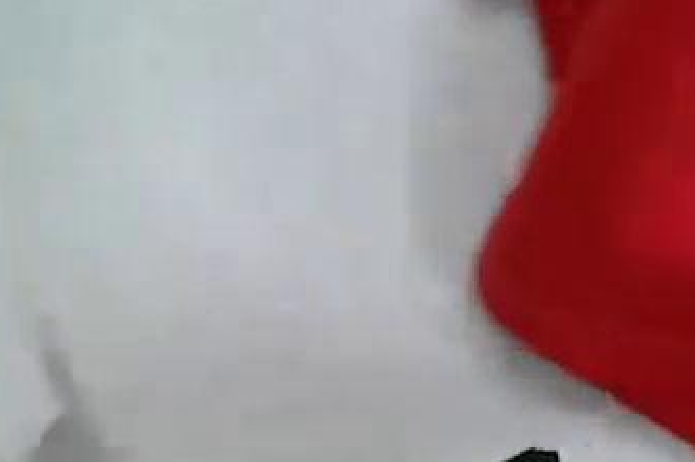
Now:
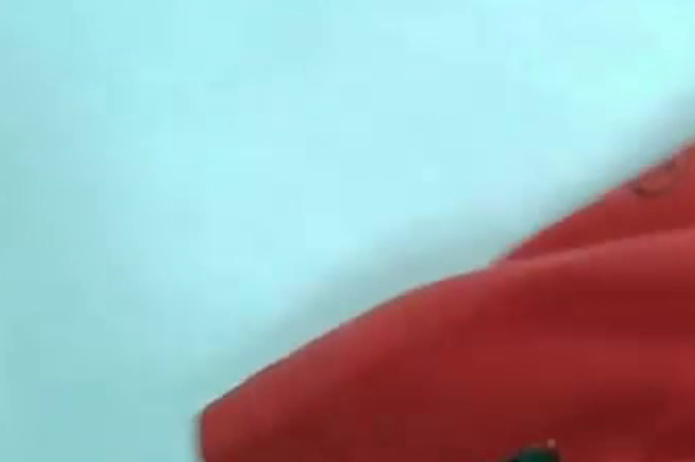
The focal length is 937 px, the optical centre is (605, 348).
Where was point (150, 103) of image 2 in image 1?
out of view
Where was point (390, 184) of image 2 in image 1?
out of view
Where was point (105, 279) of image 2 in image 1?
out of view
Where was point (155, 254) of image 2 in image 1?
out of view
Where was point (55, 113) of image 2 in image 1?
out of view
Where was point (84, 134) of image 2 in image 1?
out of view
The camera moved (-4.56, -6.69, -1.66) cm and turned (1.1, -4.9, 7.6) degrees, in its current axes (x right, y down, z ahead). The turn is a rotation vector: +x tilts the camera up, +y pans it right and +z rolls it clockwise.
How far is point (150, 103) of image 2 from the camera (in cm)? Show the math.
Same point in image 1: out of view, so can't triangulate
Depth ~ 18.7 cm
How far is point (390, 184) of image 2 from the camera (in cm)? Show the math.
Same point in image 1: out of view, so can't triangulate
Depth ~ 18.5 cm
